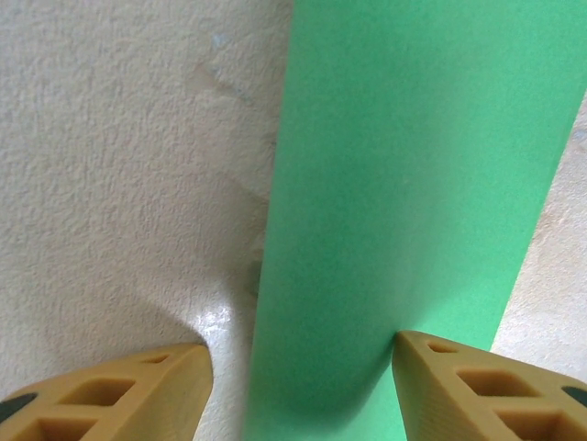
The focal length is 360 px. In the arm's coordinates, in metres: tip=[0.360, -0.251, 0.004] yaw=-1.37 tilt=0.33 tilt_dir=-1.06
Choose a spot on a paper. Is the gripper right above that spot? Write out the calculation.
Paper: pixel (414, 184)
Spot straight below the gripper: (292, 348)
Gap right in the picture ≈ 0.028 m
Gap up in the picture ≈ 0.043 m
Picture right, in the arm's axes = (cos(yaw), sin(yaw)) = (cos(-1.37), sin(-1.37)) = (0.199, -0.980)
Picture up, in the arm's axes = (-sin(yaw), cos(yaw)) = (0.980, 0.199)
Move = gap right × picture right + gap up × picture up = 0.028 × (0.199, -0.980) + 0.043 × (0.980, 0.199) = (0.048, -0.019) m
Goal = tip + move = (0.360, -0.251) + (0.048, -0.019) = (0.408, -0.270) m
Length of the move = √(0.048² + (-0.019)²) = 0.052 m
Lined up (within 0.02 m)? 0.052 ≥ 0.02, so no
